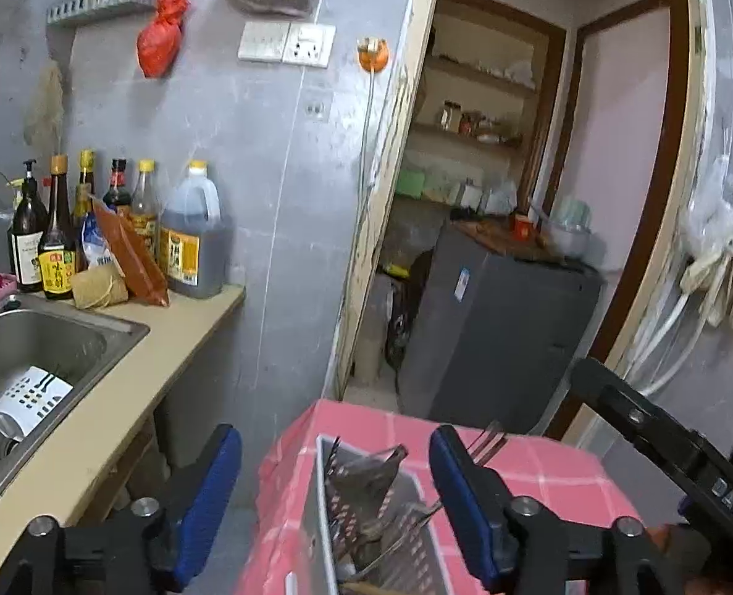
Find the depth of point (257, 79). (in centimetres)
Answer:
60.9 cm.
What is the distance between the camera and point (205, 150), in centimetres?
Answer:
66.1 cm.
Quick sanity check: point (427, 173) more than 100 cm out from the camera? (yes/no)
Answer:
Yes.
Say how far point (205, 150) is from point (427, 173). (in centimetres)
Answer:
145.4 cm.
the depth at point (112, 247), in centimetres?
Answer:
51.9 cm.
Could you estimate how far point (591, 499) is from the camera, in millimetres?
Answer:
385 mm.
